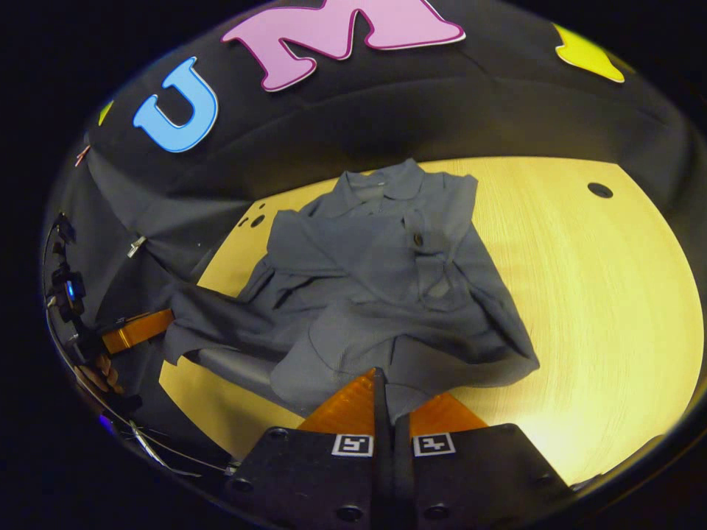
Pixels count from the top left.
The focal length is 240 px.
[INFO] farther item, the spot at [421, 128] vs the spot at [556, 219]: the spot at [421, 128]
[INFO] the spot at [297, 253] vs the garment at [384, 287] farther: the spot at [297, 253]
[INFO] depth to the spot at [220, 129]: 40.6 cm
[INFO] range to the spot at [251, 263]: 53.6 cm
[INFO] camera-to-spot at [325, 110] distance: 37.1 cm
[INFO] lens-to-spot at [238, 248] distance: 63.3 cm
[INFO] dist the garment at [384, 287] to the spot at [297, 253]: 17.4 cm
